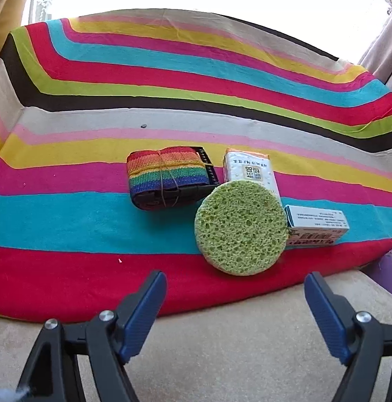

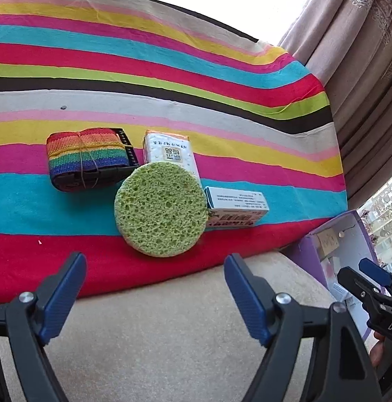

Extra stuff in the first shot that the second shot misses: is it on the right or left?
Left.

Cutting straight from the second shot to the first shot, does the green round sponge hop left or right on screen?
Right.

